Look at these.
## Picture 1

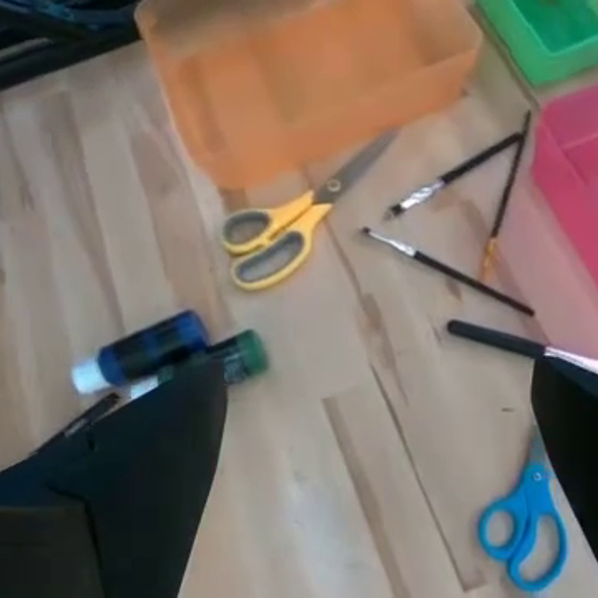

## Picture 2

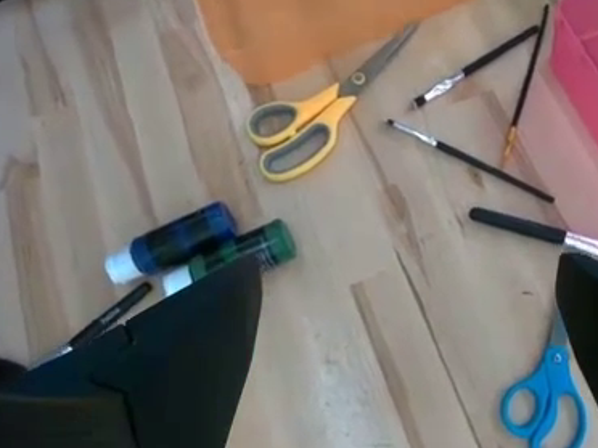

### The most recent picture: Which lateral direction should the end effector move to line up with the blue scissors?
Right.

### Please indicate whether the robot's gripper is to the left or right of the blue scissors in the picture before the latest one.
Left.

